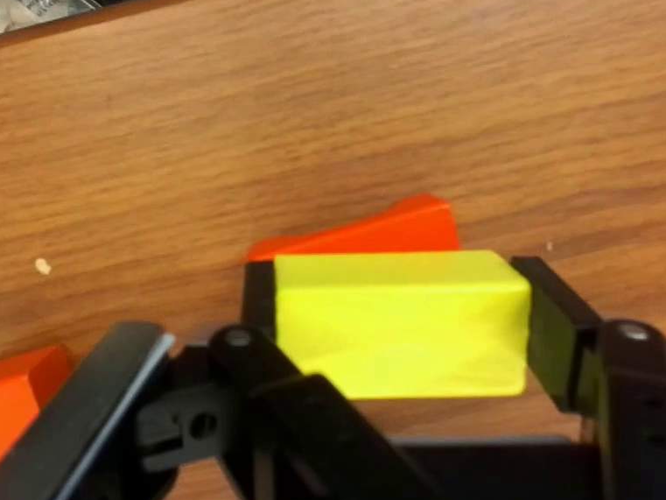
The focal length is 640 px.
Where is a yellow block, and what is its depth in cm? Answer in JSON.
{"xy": [401, 323], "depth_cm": 15.3}
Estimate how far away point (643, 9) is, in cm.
19.5
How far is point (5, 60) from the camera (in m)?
0.204
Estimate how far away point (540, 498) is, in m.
0.085
